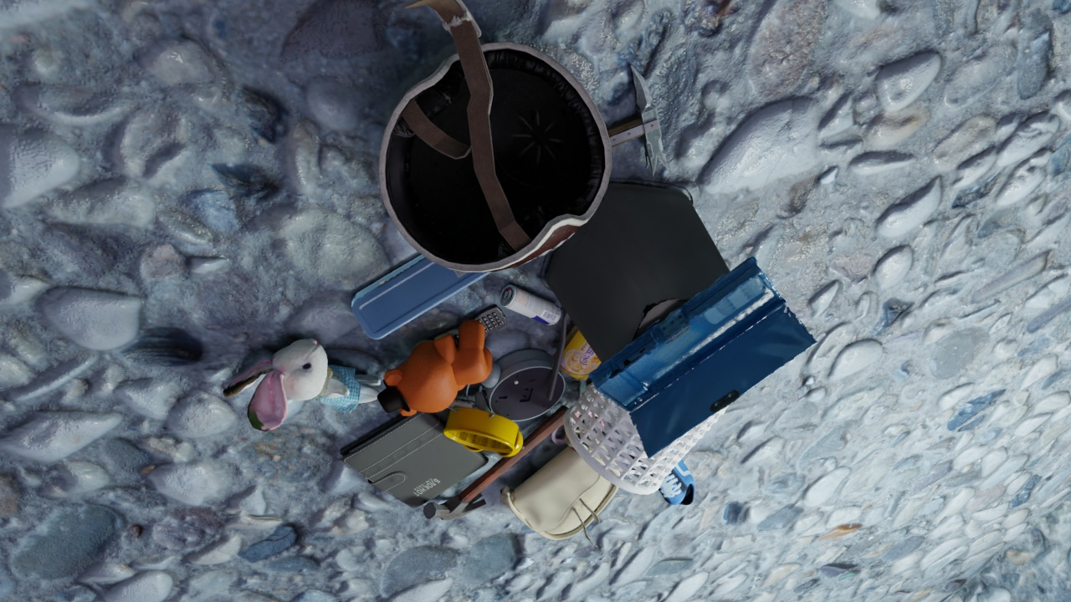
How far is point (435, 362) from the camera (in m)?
1.023
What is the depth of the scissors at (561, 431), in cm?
130.5
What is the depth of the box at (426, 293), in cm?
101.0
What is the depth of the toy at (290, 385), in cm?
102.6
